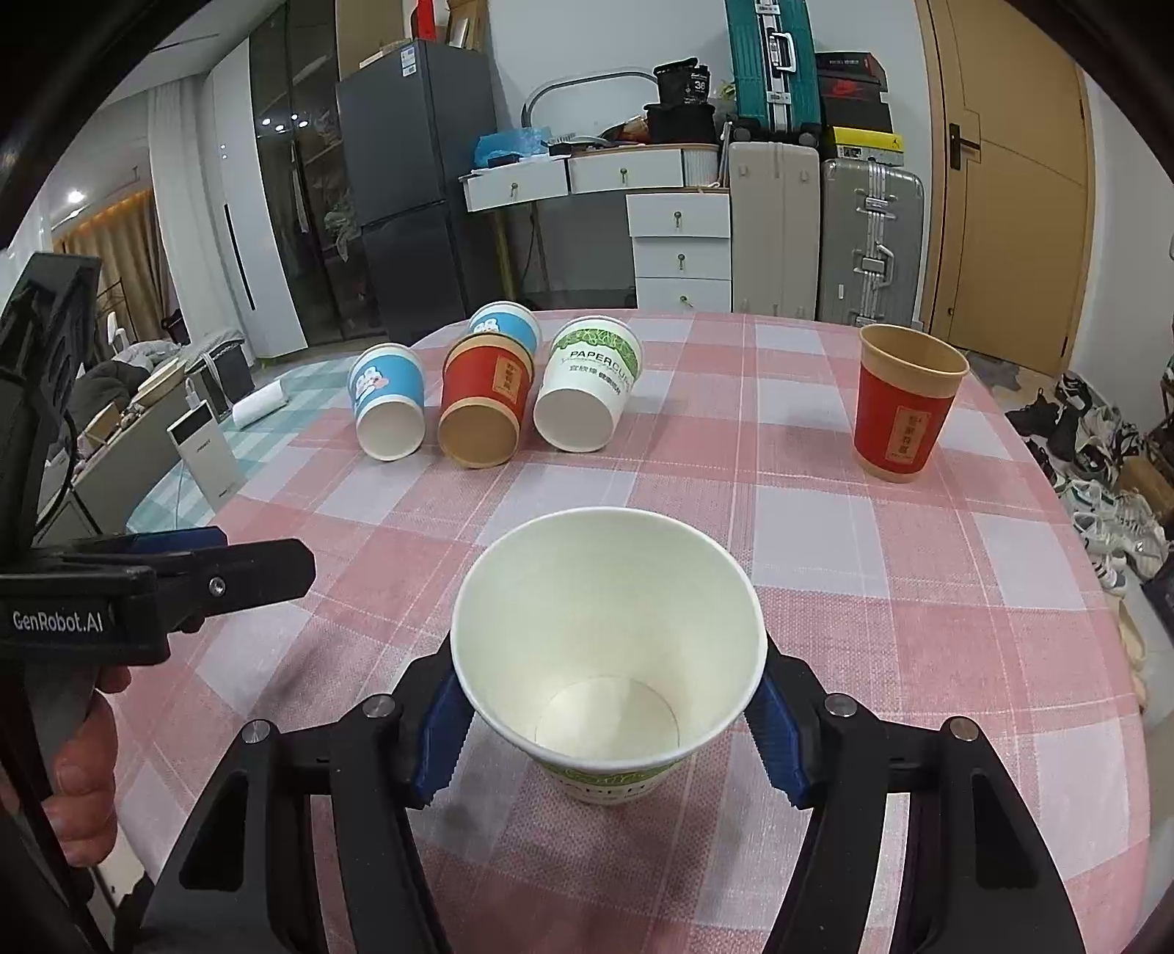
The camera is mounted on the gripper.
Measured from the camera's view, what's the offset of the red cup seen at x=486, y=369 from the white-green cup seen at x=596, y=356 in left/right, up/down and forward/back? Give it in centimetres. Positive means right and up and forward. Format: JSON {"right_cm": -7.6, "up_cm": -0.6, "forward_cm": 0.2}
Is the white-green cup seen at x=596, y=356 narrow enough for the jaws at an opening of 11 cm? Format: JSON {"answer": true}
